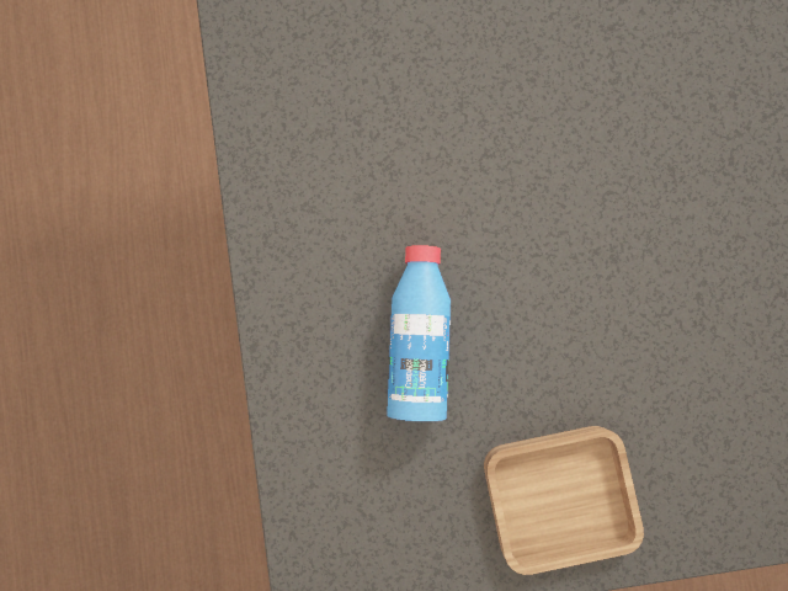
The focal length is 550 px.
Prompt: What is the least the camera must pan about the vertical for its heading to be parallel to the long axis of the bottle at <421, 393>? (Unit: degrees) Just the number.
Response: 3

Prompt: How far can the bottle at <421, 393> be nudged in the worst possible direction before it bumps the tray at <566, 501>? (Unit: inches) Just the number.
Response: 2

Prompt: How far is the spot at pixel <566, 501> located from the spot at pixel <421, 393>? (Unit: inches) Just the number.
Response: 7

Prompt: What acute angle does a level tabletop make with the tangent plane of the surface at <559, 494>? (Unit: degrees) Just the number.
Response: 0

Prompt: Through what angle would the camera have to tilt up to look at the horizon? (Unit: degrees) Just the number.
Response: 86

